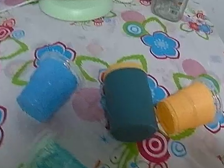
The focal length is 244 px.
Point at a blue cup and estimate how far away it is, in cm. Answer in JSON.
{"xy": [47, 88], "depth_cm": 31.8}
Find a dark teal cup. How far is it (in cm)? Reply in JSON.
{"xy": [130, 105], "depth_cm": 31.9}
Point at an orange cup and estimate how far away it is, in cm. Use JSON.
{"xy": [184, 108], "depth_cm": 32.3}
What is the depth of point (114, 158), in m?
0.328
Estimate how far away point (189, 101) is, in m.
0.325
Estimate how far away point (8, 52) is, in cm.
42.2
